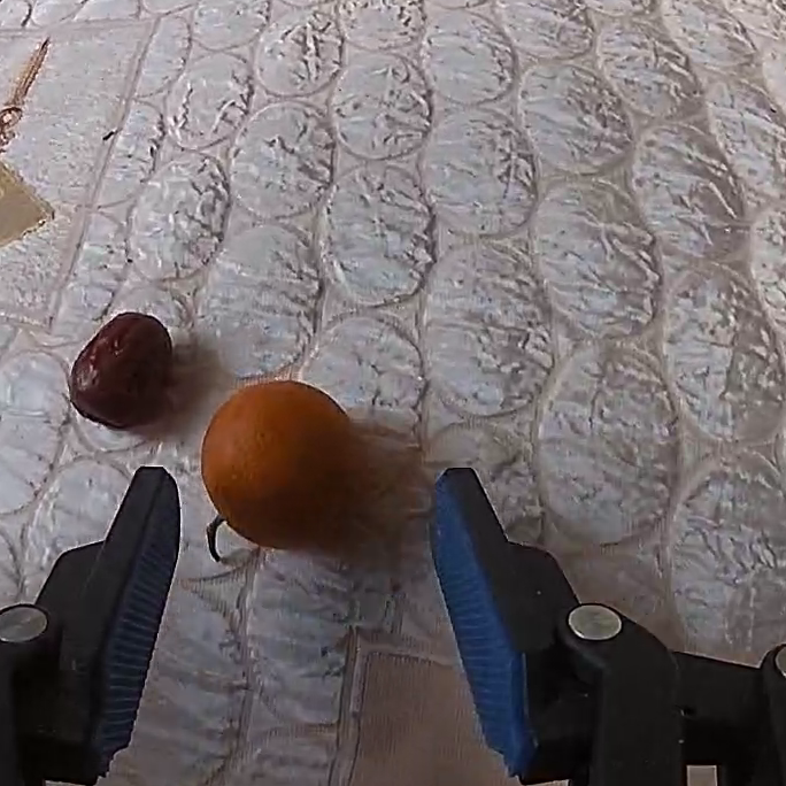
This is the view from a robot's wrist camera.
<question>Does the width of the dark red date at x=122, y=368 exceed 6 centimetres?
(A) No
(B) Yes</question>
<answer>(A) No</answer>
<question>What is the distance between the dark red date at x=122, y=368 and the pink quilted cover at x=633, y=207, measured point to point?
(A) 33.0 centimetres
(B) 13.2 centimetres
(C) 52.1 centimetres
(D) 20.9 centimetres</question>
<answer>(B) 13.2 centimetres</answer>
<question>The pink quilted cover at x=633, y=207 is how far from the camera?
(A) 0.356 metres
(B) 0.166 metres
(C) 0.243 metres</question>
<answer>(B) 0.166 metres</answer>
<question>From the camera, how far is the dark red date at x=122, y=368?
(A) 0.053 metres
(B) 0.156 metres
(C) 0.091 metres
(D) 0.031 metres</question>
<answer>(B) 0.156 metres</answer>
